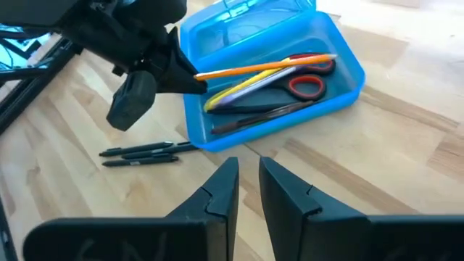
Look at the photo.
[request] Quick sanity check: is the orange pencil @ x=268, y=67 closer than 10 cm to the end effector tips?
[reply] nope
